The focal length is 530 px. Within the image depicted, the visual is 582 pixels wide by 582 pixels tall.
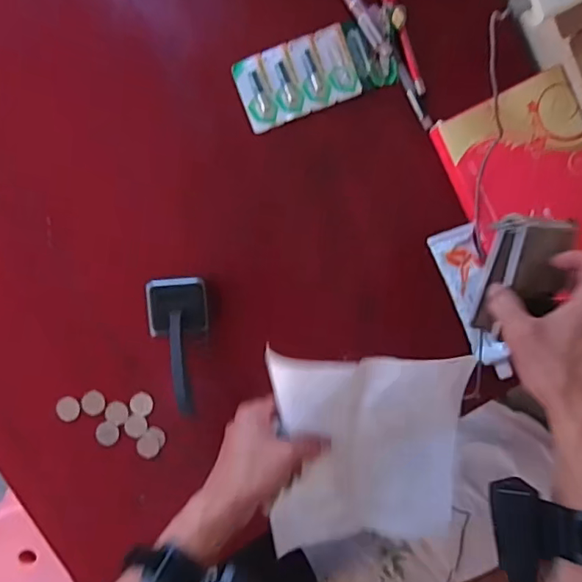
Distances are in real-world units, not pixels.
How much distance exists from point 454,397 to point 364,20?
1.308 feet

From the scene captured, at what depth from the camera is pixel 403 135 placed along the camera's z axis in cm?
57.9

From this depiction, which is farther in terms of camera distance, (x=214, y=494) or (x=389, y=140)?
(x=389, y=140)

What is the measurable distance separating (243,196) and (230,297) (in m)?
0.116

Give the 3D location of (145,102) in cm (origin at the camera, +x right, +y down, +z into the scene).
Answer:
(-15.7, -20.4, 58.0)

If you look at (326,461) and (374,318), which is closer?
(326,461)

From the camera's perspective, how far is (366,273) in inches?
23.93

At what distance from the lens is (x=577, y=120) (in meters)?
0.569

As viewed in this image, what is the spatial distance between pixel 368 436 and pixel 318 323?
15.0 centimetres

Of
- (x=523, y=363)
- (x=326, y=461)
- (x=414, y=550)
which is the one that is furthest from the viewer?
(x=414, y=550)

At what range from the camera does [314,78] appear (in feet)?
1.868

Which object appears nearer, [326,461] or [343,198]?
[326,461]

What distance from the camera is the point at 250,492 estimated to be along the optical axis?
0.443 m

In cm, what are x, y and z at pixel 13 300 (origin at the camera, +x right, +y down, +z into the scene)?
(-30.1, 1.0, 57.8)

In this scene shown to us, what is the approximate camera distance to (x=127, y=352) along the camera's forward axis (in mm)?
589

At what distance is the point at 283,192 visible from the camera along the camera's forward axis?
1.942 feet

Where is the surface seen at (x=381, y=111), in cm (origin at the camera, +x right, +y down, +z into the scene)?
(9.9, -19.7, 57.9)

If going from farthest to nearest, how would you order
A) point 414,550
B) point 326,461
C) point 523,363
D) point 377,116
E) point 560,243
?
point 414,550
point 377,116
point 326,461
point 560,243
point 523,363

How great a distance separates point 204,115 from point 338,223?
0.189 metres

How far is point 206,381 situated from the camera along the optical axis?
1.973 ft

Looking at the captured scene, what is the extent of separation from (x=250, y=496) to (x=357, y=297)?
0.261 meters

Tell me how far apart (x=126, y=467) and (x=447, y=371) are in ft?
1.225

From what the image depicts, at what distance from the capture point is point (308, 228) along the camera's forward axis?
0.598 m
